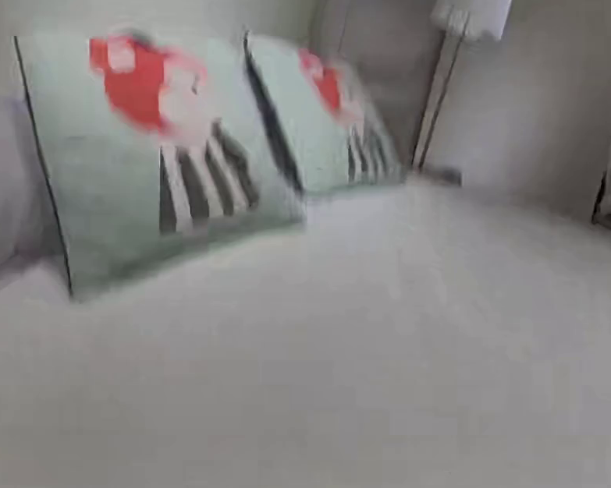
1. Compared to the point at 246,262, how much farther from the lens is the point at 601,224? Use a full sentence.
The point at 601,224 is farther from the camera than the point at 246,262 by 78.4 centimetres.
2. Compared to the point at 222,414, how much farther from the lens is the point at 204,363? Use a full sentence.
The point at 204,363 is farther from the camera than the point at 222,414 by 6.0 centimetres.
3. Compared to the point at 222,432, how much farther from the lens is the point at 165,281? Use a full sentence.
The point at 165,281 is farther from the camera than the point at 222,432 by 22.2 centimetres.
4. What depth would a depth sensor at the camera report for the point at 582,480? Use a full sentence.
Measured from the camera, the point at 582,480 is 27.4 centimetres away.
